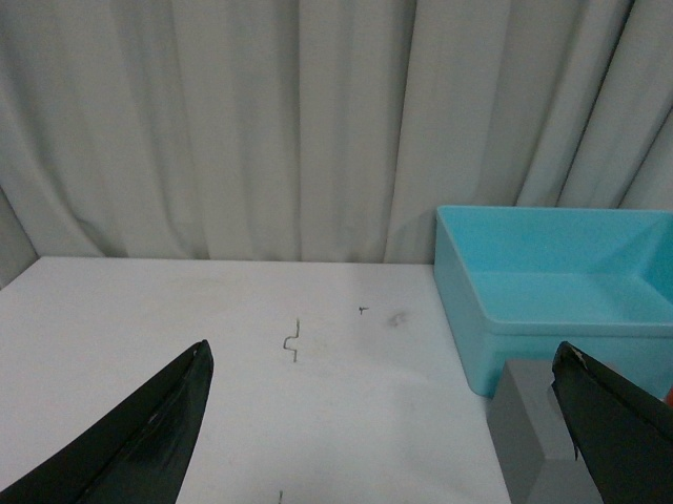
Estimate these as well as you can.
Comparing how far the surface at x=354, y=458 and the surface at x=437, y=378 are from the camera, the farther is the surface at x=437, y=378.
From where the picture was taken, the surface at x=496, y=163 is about 52.6 cm away.
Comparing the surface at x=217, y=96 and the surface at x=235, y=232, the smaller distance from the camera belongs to the surface at x=217, y=96.
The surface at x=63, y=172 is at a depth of 54.1 cm.
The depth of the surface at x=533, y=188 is 53.7 cm.
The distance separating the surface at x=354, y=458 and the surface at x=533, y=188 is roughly 39.7 cm.
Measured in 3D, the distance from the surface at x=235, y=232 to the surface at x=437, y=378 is 33.0 cm.
